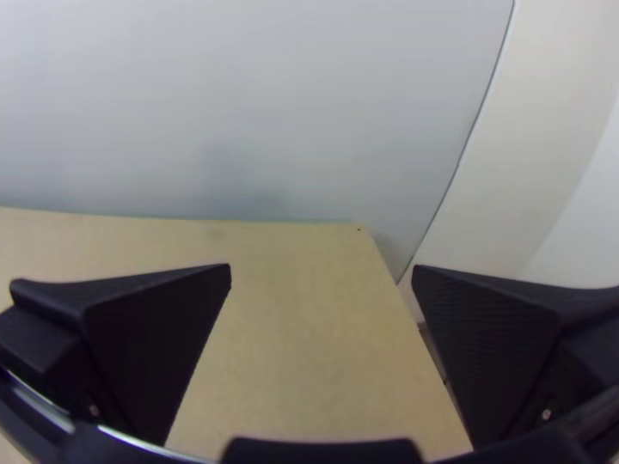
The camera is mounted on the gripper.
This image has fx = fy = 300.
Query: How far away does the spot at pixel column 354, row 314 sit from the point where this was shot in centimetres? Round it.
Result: About 45 cm
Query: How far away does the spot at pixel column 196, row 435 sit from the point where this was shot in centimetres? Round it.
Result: About 27 cm
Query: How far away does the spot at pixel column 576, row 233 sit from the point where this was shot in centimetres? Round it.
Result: About 101 cm
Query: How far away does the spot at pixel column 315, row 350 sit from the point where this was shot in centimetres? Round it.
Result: About 39 cm
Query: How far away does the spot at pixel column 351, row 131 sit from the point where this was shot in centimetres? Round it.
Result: About 57 cm
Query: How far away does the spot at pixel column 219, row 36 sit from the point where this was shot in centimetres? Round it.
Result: About 39 cm
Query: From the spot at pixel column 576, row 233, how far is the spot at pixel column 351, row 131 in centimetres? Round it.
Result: About 133 cm
